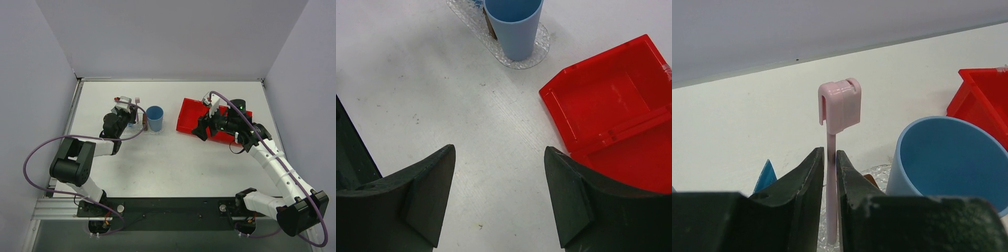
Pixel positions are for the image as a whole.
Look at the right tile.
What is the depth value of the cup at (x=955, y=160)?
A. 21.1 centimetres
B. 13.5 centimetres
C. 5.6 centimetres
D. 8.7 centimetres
A
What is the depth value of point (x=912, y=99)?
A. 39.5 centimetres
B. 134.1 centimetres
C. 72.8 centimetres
A
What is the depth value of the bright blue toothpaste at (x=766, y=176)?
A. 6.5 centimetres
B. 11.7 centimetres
B
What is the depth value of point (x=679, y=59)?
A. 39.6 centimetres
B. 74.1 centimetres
A
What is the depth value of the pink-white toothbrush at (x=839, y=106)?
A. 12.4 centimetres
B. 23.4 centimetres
A
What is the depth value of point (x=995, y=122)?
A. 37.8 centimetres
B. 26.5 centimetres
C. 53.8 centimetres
B
